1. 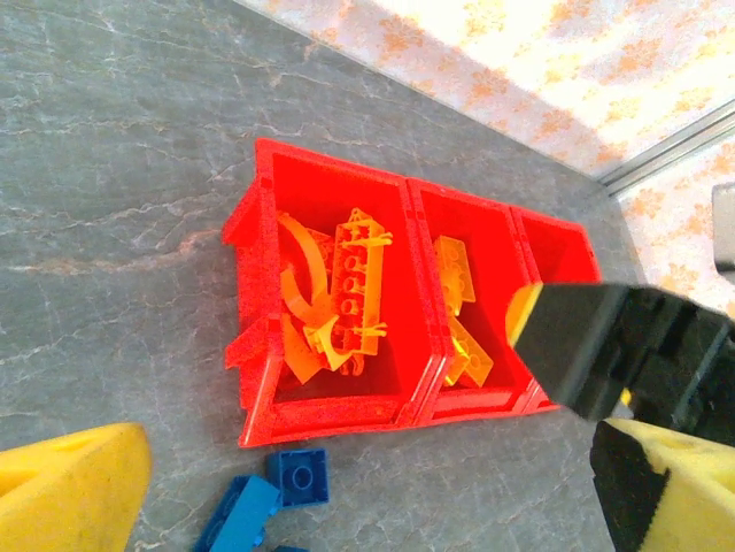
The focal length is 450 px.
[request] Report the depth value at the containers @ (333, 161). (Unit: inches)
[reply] 12.2
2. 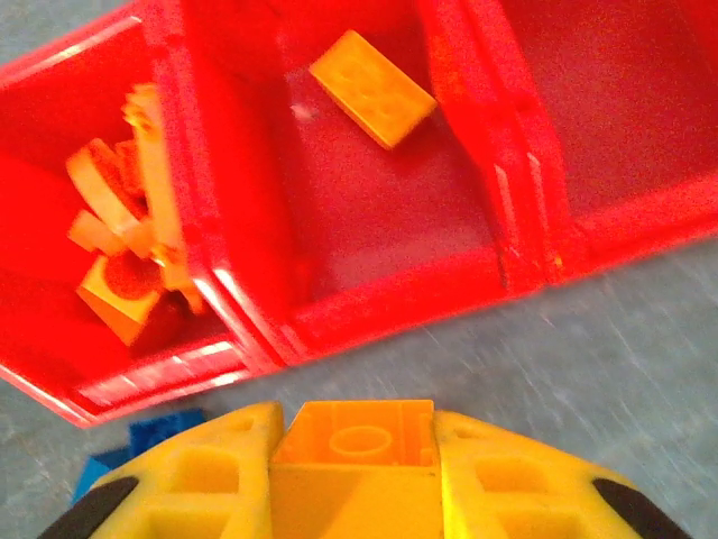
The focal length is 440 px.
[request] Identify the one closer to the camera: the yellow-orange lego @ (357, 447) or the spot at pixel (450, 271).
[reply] yellow-orange lego @ (357, 447)
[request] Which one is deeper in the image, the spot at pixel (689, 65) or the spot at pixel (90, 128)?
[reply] spot at pixel (90, 128)
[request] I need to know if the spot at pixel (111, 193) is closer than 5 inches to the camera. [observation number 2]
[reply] no
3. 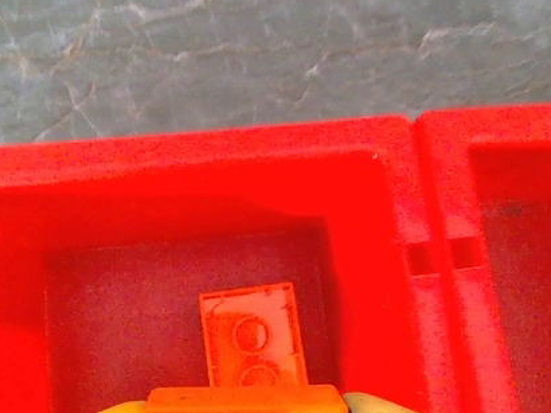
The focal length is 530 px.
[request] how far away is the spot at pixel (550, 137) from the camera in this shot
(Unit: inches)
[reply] 5.1
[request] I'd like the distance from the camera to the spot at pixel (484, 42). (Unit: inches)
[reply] 9.0
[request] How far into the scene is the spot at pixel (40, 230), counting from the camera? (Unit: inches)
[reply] 5.7
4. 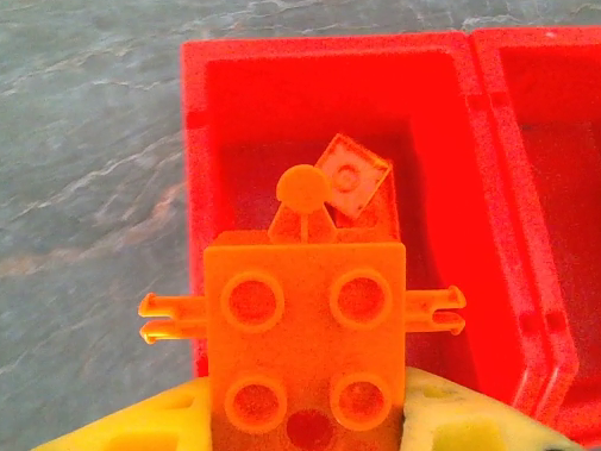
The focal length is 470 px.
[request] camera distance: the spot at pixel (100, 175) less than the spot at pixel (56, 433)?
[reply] no
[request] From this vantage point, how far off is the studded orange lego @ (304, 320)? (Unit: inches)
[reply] 2.9
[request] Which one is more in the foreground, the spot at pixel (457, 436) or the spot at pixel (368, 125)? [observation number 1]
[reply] spot at pixel (457, 436)
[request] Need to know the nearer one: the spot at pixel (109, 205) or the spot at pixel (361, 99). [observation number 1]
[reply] spot at pixel (109, 205)
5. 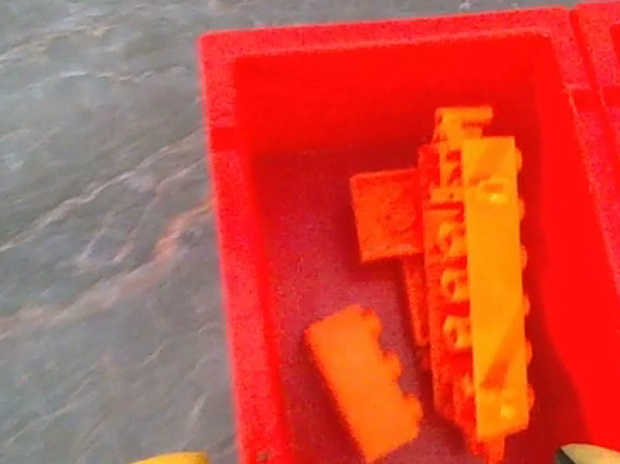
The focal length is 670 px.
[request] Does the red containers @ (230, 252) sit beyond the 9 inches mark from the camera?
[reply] no
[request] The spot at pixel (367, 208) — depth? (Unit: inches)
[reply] 9.6
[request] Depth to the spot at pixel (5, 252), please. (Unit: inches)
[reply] 10.2
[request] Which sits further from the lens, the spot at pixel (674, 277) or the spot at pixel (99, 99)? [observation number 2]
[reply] spot at pixel (99, 99)
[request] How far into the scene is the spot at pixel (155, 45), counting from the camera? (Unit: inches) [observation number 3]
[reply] 8.3
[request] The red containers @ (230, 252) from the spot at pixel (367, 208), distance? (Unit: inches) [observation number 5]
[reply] 3.0
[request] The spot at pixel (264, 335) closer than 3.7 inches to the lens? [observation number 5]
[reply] no
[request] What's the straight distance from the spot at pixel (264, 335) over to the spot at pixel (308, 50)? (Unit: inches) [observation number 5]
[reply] 3.4
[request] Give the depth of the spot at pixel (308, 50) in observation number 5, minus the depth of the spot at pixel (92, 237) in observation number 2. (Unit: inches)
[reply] -1.3
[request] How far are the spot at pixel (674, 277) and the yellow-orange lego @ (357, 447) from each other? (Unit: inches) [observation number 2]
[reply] 7.3
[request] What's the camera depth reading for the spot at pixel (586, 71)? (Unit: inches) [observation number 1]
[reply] 23.1
